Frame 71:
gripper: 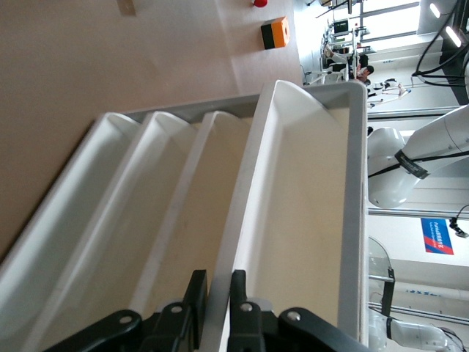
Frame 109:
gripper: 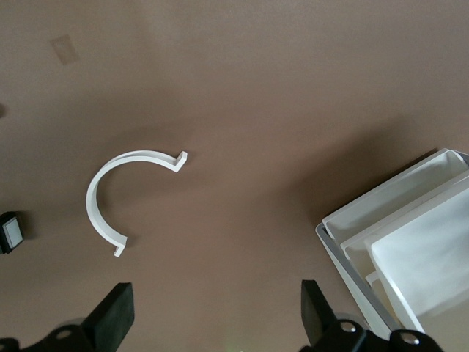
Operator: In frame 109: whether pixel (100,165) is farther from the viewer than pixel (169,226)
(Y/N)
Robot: N
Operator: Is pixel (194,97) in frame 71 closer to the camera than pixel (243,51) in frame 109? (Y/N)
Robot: N
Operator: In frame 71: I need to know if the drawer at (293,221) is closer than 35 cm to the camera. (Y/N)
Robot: Y
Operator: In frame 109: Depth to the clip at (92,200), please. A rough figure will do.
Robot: 41 cm
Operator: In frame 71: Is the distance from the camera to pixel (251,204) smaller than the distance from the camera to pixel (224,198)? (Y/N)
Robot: Y
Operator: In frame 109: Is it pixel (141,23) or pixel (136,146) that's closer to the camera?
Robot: pixel (141,23)
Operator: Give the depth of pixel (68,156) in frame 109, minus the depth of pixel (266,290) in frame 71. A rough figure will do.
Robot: 20 cm
